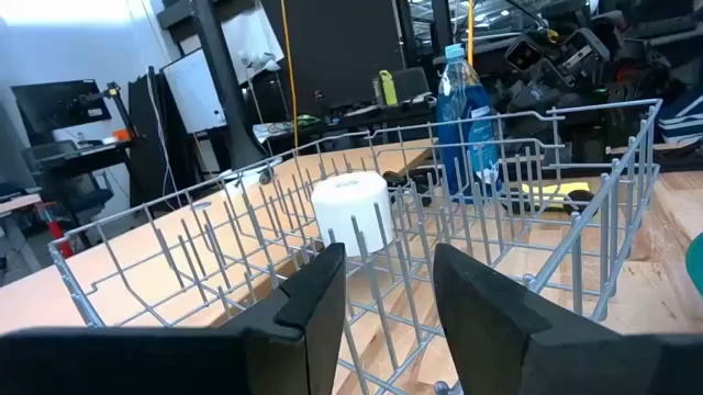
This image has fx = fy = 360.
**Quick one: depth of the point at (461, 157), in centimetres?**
About 58.7 cm from the camera.

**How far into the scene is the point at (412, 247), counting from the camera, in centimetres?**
About 53.2 cm.

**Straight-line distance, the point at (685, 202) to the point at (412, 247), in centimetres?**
35.6 cm or so.

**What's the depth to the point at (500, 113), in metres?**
0.605 m or so.

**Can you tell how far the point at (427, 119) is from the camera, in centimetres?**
Roughly 203.9 cm.

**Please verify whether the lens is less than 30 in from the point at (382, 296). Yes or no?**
Yes

